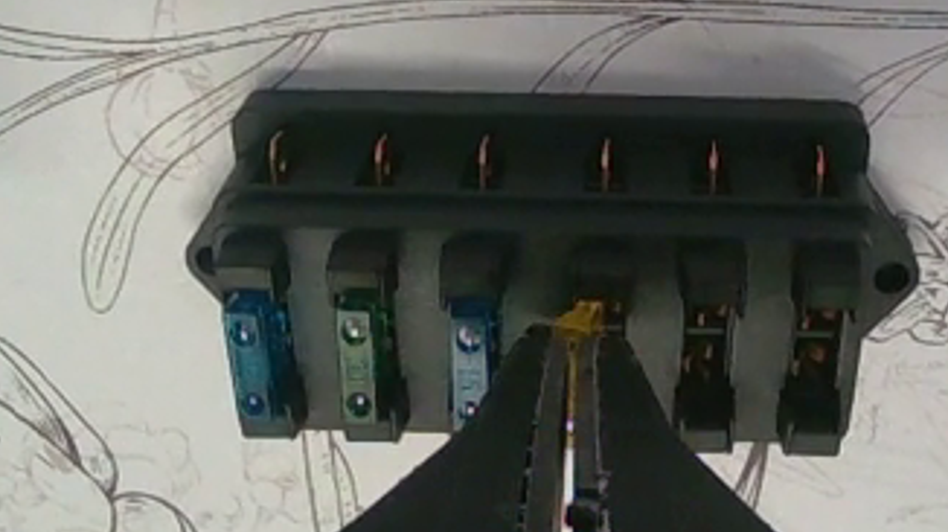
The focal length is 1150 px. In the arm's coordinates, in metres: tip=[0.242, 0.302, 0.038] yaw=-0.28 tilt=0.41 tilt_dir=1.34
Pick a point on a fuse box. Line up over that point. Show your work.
Fuse box: pixel (551, 222)
Going straight down, the gripper lands at: (543, 315)
Gap right in the image ≈ 0.000 m
Gap up in the image ≈ 0.014 m
Image right, in the arm's axes = (cos(yaw), sin(yaw)) = (cos(-0.28), sin(-0.28)) = (0.961, -0.276)
Image up, in the arm's axes = (-sin(yaw), cos(yaw)) = (0.276, 0.961)
Move = gap right * image right + gap up * image up = 0.000 * (0.961, -0.276) + 0.014 * (0.276, 0.961) = (0.004, 0.013) m
Goal = tip + move = (0.242, 0.302) + (0.004, 0.013) = (0.246, 0.315) m
Length of the move = sqrt(0.004^2 + 0.013^2) = 0.014 m
Lined up before moving (within 0.02 m)? 0.014 < 0.02, so yes
